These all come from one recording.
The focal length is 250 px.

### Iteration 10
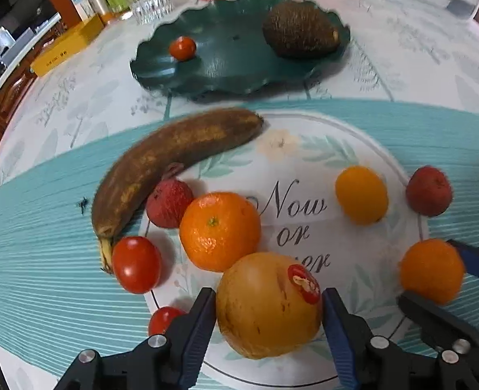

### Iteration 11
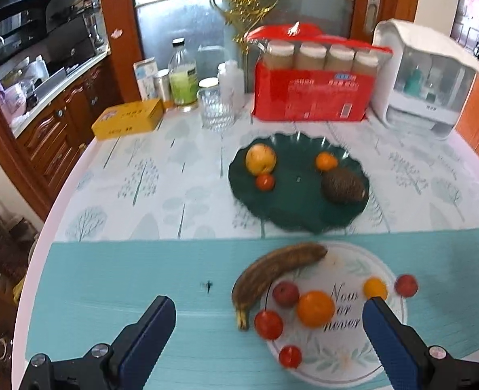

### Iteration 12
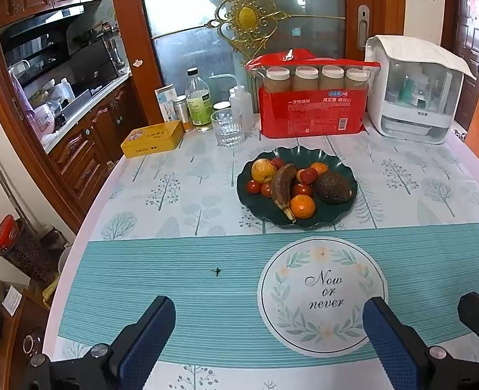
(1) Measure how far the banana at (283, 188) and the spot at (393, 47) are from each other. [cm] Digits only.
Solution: 46.3
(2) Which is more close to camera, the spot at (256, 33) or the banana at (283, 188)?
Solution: banana at (283, 188)
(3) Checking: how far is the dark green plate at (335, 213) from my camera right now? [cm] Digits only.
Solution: 42.3
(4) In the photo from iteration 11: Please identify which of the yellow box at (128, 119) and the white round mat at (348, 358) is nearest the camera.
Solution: white round mat
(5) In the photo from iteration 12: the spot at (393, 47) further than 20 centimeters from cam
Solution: yes
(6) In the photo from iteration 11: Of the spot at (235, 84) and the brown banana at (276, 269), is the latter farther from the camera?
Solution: no
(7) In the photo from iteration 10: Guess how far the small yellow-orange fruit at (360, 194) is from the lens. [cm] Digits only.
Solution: 12.8
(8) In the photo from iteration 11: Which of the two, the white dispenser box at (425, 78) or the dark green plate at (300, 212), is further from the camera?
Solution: white dispenser box
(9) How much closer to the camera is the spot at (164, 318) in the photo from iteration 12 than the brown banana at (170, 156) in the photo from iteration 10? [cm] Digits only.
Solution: 6.4
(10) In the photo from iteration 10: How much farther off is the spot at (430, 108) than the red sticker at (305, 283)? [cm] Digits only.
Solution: 8.2
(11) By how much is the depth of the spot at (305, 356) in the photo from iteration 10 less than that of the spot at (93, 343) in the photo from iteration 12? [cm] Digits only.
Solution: 20.2
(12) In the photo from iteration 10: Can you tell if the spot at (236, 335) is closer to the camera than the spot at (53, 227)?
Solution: yes
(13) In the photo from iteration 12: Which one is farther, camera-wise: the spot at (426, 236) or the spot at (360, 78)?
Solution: spot at (360, 78)
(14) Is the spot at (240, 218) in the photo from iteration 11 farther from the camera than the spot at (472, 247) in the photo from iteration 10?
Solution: yes
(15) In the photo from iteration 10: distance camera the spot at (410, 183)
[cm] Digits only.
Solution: 13.6
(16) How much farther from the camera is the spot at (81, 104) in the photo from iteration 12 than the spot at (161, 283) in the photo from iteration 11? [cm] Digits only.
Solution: 110.8
